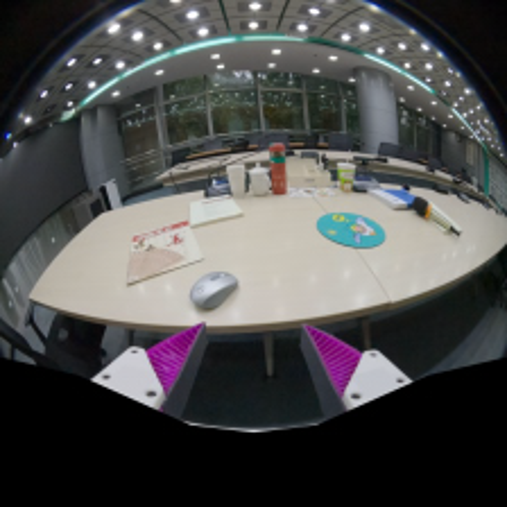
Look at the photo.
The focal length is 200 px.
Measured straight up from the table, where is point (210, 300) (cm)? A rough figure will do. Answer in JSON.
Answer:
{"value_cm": 2}
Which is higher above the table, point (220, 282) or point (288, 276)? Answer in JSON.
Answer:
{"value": "point (220, 282)"}
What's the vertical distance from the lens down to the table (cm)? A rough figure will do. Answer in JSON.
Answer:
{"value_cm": 27}
